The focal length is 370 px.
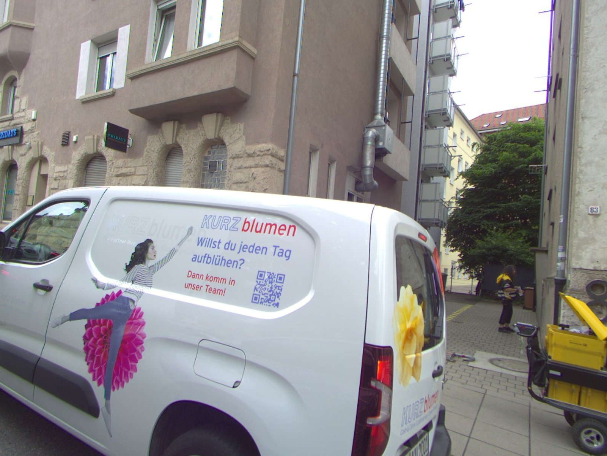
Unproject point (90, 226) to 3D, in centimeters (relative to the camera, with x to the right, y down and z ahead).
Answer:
(-143, -1, 247)

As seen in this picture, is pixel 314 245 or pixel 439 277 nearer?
pixel 314 245

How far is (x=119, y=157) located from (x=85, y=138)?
1893 mm

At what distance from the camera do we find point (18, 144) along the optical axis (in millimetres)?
13565

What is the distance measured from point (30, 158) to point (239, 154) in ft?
32.3

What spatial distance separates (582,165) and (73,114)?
43.5ft

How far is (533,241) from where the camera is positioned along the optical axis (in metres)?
20.5

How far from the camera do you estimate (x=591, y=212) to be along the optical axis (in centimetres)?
493

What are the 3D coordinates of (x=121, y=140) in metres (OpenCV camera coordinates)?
(-4.84, -2.23, 9.87)

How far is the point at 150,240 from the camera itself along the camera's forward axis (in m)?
2.21

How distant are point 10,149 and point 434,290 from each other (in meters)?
16.8

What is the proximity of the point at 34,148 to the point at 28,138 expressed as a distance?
0.87m

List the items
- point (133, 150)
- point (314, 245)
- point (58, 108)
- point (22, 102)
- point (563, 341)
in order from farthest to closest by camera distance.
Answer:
point (22, 102)
point (58, 108)
point (133, 150)
point (563, 341)
point (314, 245)

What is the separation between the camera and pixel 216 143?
873cm

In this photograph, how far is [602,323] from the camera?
377 centimetres

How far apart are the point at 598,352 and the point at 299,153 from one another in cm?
629

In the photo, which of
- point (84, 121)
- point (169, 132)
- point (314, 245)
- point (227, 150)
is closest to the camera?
point (314, 245)

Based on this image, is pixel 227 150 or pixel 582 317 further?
pixel 227 150

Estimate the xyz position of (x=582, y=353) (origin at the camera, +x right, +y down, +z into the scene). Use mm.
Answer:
(2782, 1207, 3788)

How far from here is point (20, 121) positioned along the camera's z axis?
1367 centimetres

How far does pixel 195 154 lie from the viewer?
28.9ft

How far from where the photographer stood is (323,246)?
148 centimetres

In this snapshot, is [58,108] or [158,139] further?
[58,108]
